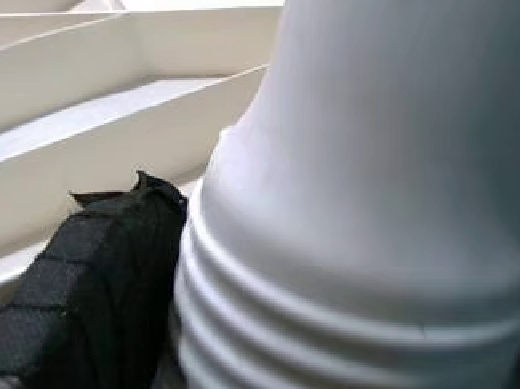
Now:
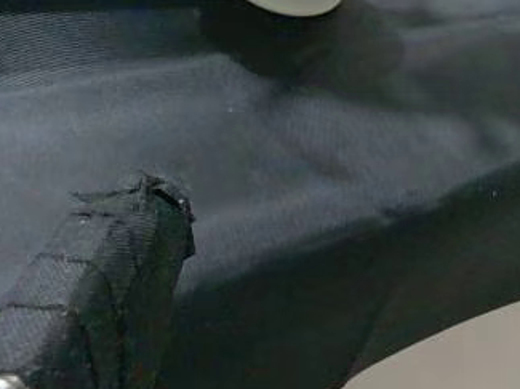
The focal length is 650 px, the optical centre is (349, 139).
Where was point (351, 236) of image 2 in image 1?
out of view
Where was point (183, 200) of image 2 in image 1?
on the gripper
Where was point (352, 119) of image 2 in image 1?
out of view
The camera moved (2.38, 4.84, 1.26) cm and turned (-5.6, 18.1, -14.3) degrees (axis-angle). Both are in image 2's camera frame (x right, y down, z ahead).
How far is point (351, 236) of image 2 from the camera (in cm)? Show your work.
In image 1: out of view, so can't triangulate
Depth by eye ~ 21.0 cm
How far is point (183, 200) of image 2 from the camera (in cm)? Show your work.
In image 1: it moves with the camera, so can't triangulate
Depth by eye ~ 9.8 cm
